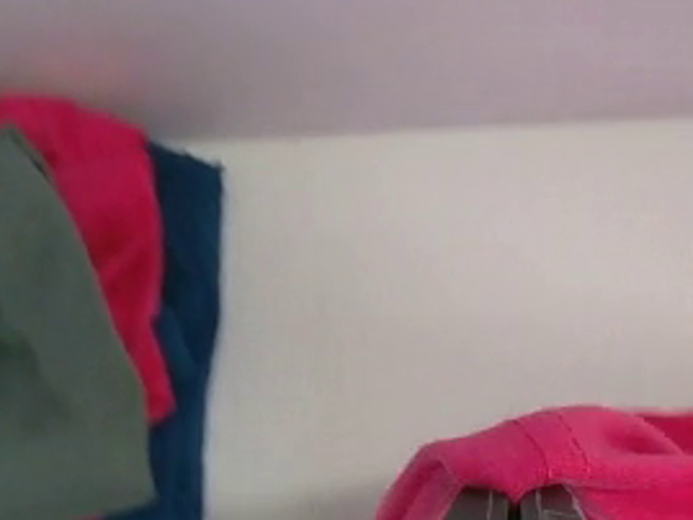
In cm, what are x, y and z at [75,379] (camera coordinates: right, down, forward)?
(-11.5, 5.3, 46.1)

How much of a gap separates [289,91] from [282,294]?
0.12m

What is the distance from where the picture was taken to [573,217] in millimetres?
607

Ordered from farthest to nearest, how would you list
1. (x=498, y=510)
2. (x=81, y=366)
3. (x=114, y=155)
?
(x=114, y=155) > (x=81, y=366) > (x=498, y=510)

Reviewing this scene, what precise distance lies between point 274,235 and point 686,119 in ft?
0.88

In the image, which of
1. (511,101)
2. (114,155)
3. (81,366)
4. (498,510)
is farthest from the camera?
(511,101)

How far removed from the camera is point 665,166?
619 millimetres

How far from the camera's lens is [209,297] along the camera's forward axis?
583 mm

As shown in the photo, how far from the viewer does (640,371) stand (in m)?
0.56

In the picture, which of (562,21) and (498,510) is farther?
(562,21)

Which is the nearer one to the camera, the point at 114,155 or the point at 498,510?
the point at 498,510

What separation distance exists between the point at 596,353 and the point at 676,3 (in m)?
0.20

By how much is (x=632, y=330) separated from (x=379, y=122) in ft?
0.64

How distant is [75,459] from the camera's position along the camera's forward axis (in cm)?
45.4

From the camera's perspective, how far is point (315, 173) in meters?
0.63

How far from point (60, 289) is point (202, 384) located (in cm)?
11.7

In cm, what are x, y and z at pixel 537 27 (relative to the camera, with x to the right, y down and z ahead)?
(10.4, -12.6, 55.3)

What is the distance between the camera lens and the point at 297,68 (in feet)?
1.90

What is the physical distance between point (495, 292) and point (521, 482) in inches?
18.27

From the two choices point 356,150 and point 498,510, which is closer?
point 498,510

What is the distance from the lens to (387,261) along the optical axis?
1.973ft

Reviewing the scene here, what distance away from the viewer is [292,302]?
0.59m

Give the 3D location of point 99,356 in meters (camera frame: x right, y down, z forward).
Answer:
(-0.107, 0.044, 0.467)
